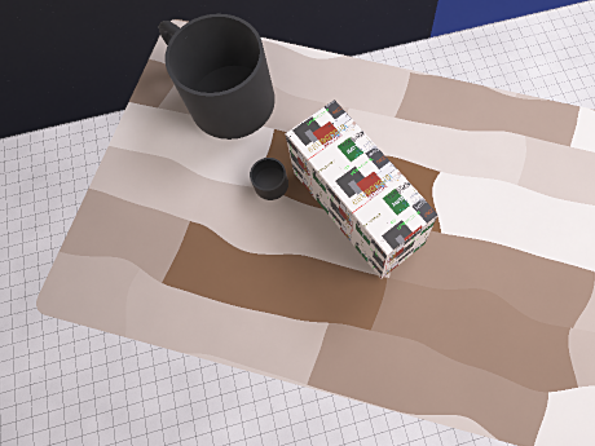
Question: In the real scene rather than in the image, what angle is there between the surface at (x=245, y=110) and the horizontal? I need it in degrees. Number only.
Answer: 90

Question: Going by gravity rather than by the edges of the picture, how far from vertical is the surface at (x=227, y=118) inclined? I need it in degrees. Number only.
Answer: 0

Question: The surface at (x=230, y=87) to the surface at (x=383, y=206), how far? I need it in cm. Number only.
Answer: 21.6

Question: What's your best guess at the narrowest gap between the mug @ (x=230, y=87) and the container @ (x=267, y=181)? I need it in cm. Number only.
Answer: 3.9

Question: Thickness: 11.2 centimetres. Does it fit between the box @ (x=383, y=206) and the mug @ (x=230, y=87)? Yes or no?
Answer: No.

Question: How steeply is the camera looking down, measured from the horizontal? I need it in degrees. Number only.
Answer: 72

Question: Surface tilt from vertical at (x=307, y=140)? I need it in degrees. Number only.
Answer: 90

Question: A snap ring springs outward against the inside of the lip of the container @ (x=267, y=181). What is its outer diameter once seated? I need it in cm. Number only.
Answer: 2.8

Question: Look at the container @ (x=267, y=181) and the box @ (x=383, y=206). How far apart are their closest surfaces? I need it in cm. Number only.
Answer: 0.7

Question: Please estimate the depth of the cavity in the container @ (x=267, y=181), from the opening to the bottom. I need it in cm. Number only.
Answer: 1.8

